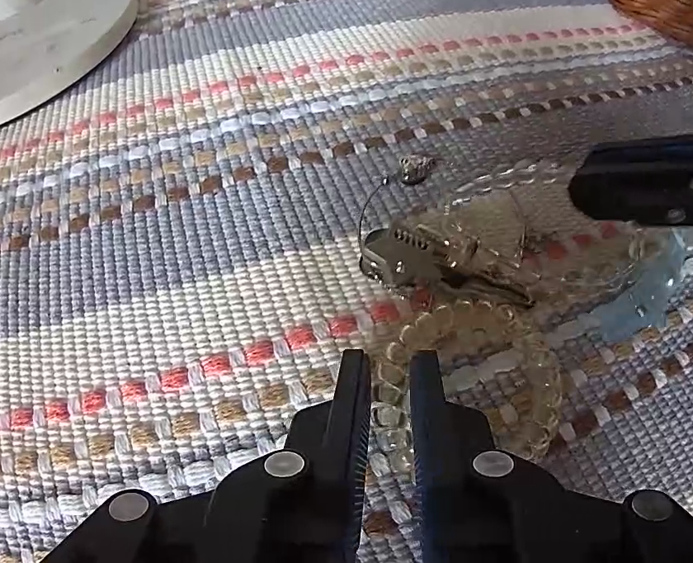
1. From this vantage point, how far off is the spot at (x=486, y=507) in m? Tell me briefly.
The depth is 0.074m.
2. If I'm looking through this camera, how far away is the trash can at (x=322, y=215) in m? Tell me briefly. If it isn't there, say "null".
null
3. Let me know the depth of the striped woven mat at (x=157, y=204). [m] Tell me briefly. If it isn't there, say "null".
The camera is 0.172m from the striped woven mat at (x=157, y=204).
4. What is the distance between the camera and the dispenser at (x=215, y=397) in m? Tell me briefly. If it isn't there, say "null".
null
